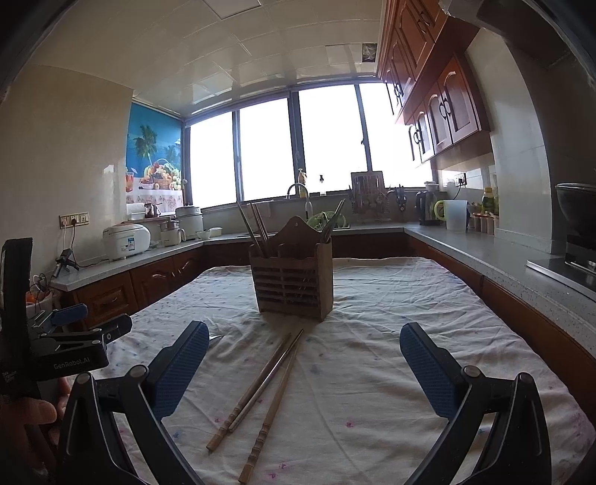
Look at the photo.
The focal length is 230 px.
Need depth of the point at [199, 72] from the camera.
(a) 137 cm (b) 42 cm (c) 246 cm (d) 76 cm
a
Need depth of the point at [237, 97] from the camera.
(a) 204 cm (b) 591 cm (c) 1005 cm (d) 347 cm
a
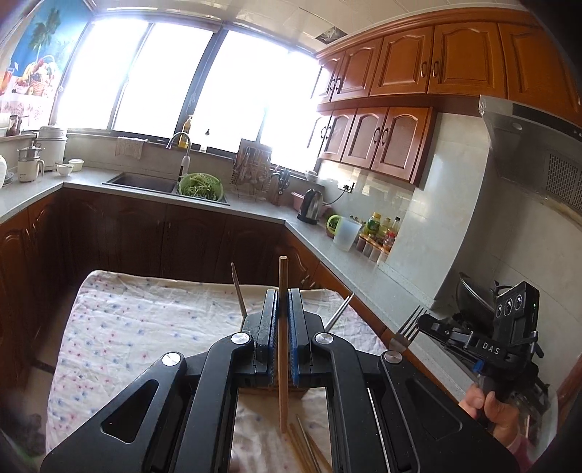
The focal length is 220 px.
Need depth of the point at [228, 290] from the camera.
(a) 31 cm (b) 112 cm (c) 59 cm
c
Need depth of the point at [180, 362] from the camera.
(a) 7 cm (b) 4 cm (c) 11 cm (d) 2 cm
a
